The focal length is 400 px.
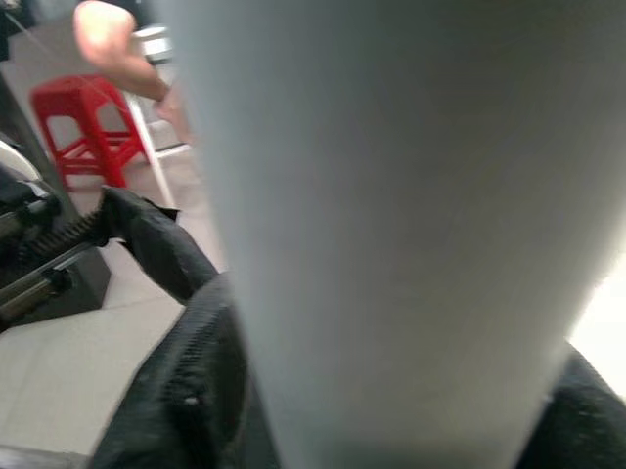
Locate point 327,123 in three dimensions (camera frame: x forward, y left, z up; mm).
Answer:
(44, -1, 12)

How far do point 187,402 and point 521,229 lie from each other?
0.052 metres

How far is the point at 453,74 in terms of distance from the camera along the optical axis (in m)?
0.039

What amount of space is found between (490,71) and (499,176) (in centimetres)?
1.1

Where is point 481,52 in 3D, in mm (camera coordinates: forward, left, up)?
(38, -16, 17)

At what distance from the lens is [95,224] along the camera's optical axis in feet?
0.503

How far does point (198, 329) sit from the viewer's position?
0.068 metres

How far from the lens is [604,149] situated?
44mm

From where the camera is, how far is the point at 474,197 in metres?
0.044

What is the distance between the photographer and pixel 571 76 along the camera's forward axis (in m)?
0.040

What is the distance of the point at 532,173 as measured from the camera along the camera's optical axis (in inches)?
1.70

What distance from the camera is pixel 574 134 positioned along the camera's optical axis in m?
0.042

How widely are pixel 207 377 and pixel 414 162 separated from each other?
0.152 feet

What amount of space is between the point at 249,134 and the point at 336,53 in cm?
1.4

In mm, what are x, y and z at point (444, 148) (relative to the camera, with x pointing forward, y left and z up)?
(42, -14, 9)

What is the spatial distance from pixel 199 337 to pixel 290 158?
0.037 metres

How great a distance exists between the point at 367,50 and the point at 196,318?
2.05 inches

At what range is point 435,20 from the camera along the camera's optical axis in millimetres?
36
